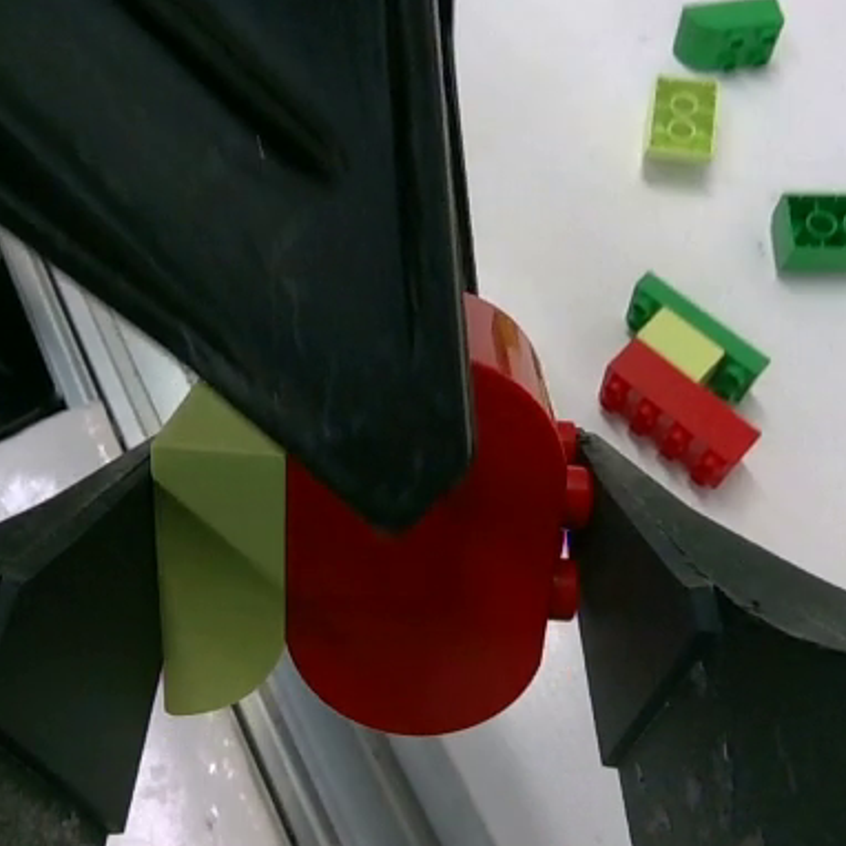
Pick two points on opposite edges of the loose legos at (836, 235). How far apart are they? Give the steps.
Real span ≈ 3.8 cm
Endpoints: (836, 193), (836, 273)
Span in pixels = 273 - 193 = 80 px
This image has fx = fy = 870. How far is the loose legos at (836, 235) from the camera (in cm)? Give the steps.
Distance from the camera = focal length · real span / span in pixels = 870 · 3.8 / 80 = 41.3 cm
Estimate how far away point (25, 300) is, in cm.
42.8
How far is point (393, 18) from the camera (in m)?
0.078
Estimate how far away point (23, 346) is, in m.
0.416
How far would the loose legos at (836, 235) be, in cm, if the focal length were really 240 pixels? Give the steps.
Distance from the camera = focal length · real span / span in pixels = 240 · 3.8 / 80 = 11.4 cm
